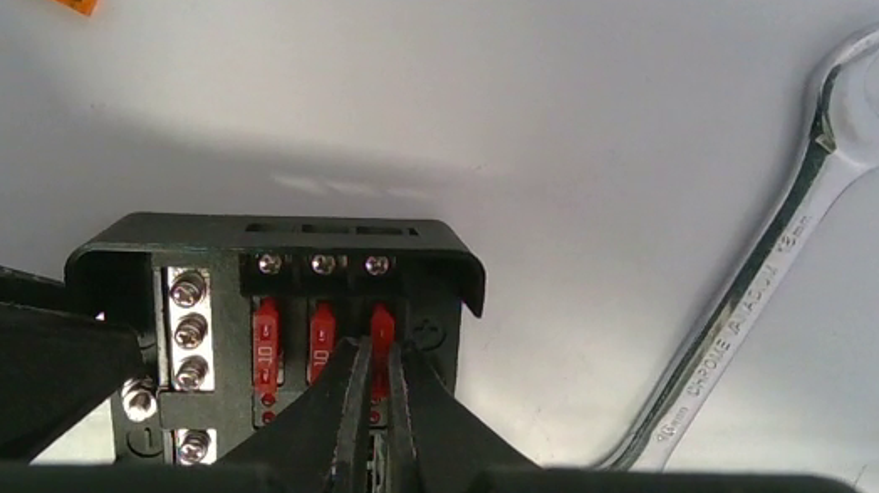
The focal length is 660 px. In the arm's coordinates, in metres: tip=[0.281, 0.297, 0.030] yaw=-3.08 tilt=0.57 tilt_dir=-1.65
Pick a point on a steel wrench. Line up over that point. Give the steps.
Steel wrench: pixel (852, 136)
Spot straight below the gripper: (360, 309)
Error right in the picture ≈ 0.129 m
Error up in the picture ≈ 0.044 m
Picture right, in the arm's axes = (cos(yaw), sin(yaw)) = (cos(-3.08), sin(-3.08)) = (-0.998, -0.062)
Picture up, in the arm's axes = (-sin(yaw), cos(yaw)) = (0.062, -0.998)
Move = error right · picture right + error up · picture up = 0.129 · (-0.998, -0.062) + 0.044 · (0.062, -0.998) = (-0.126, -0.052) m
New position = tip + move = (0.281, 0.297) + (-0.126, -0.052) = (0.155, 0.245) m
Distance to move = √((-0.126)² + (-0.052)²) = 0.136 m
Lined up to begin with (within 0.02 m)? 0.136 ≥ 0.02, so no
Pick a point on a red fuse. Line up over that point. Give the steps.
Red fuse: pixel (264, 321)
Spot straight below the gripper: (360, 309)
Error right in the picture ≈ -0.022 m
Error up in the picture ≈ 0.008 m
Picture right, in the arm's axes = (cos(yaw), sin(yaw)) = (cos(-3.08), sin(-3.08)) = (-0.998, -0.062)
Picture up, in the arm's axes = (-sin(yaw), cos(yaw)) = (0.062, -0.998)
Move = error right · picture right + error up · picture up = -0.022 · (-0.998, -0.062) + 0.008 · (0.062, -0.998) = (0.022, -0.007) m
New position = tip + move = (0.281, 0.297) + (0.022, -0.007) = (0.303, 0.290) m
Distance to move = √(0.022² + (-0.007)²) = 0.023 m
Lined up to begin with (within 0.02 m)? 0.023 ≥ 0.02, so no
